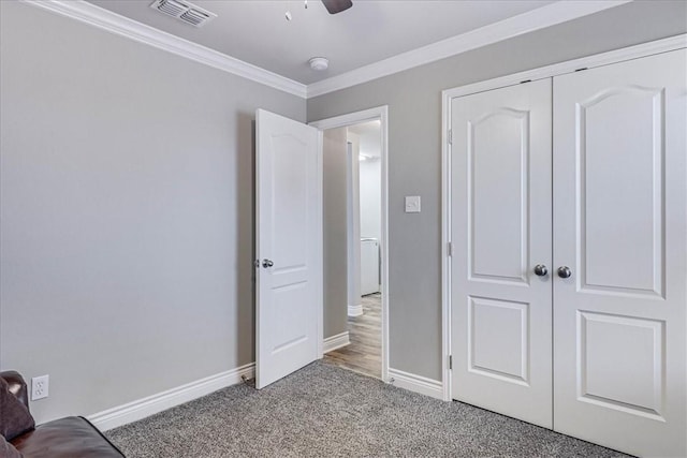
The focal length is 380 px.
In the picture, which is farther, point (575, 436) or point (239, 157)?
point (239, 157)

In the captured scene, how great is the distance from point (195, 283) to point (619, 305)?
2597 mm

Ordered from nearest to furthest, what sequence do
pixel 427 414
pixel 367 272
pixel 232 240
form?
pixel 427 414 → pixel 232 240 → pixel 367 272

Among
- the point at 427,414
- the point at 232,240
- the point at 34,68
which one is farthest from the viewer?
the point at 232,240

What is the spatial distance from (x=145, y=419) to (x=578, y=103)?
319 cm

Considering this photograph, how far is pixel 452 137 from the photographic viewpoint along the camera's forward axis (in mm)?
2600

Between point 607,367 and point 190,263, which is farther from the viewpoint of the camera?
point 190,263

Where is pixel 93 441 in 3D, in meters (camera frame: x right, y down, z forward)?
(-0.91, 0.77, 1.39)

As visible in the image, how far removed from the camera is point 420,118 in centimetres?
277

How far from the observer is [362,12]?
2234mm

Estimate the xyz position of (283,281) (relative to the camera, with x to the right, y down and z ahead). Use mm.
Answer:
(-474, 418, 3033)

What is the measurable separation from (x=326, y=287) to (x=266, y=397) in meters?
1.23

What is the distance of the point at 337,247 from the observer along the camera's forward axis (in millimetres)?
3814

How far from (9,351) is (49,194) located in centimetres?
82

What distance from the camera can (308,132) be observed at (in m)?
3.30

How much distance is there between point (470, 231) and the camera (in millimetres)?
2533

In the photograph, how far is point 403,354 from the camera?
2.87 meters

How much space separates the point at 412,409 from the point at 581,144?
6.30 ft

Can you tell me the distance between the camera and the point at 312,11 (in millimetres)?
2221

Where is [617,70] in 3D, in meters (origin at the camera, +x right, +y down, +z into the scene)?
(1.45, -0.84, 2.01)

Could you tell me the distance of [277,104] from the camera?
10.8ft

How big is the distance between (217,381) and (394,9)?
2.77 meters

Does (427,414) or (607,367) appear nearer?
(607,367)
